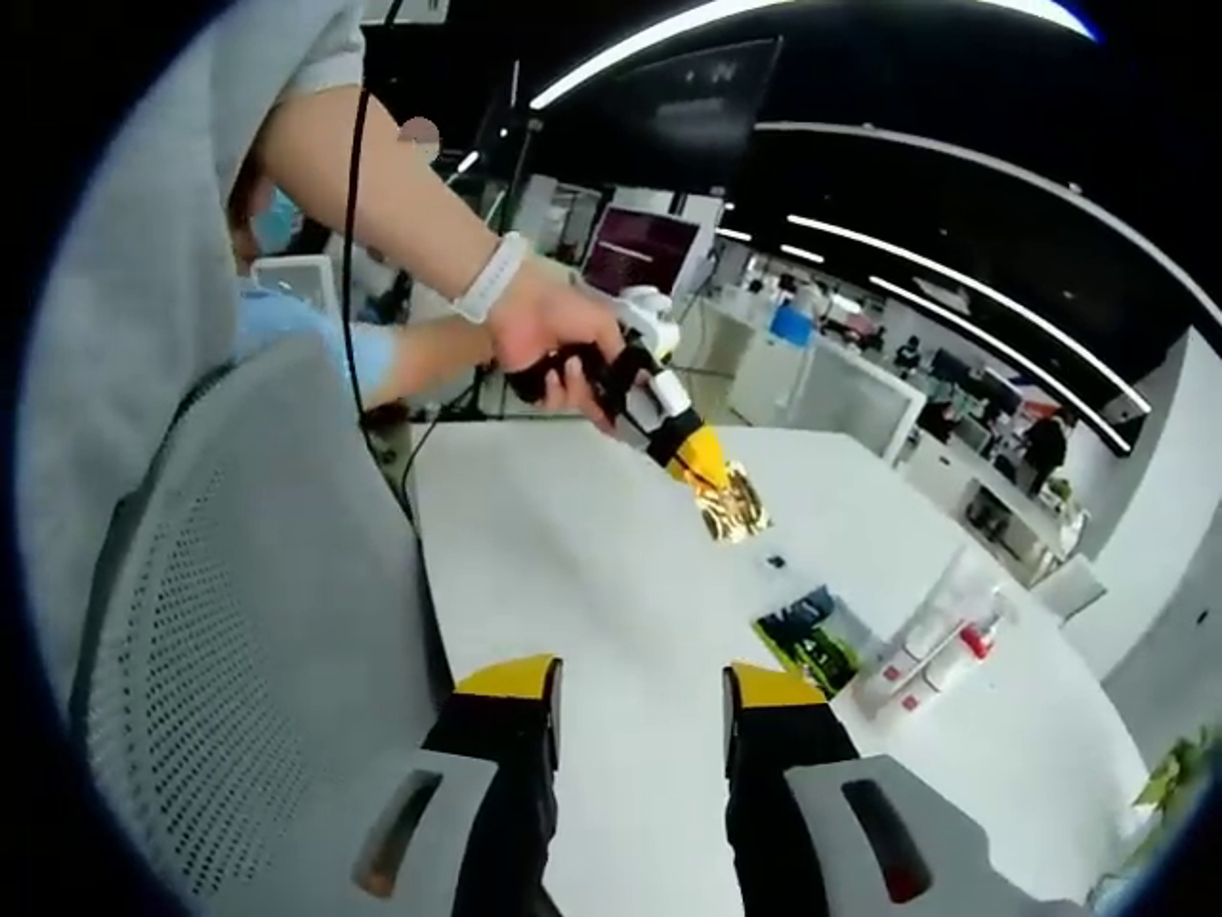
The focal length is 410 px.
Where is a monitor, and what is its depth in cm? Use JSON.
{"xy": [638, 249], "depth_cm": 76.9}
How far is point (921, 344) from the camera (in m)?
4.201
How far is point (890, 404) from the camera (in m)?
1.062
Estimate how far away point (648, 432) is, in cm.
29.8
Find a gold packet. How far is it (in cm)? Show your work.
Location: (732, 511)
Edges: (704, 519), (754, 491)
Size in the image = √((754 − 704)² + (519 − 491)²) = 57 px
Actual size ≈ 4.4 cm
Depth = focal length × actual size / size in the image = 410 × 4.4 / 57 = 31.6 cm
